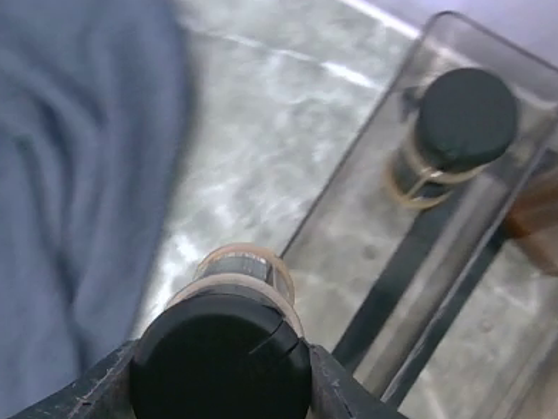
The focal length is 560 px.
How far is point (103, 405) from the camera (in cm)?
10.3
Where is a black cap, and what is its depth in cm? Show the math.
Location: (467, 121)
Edge pixels: (466, 69), (466, 170)
Size in the image = 170 - 69 = 101 px
Actual size ~ 4.1 cm
Distance from the camera = focal length * actual size / size in the image = 560 * 4.1 / 101 = 22.7 cm
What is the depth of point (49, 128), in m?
0.334
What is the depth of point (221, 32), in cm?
34.6
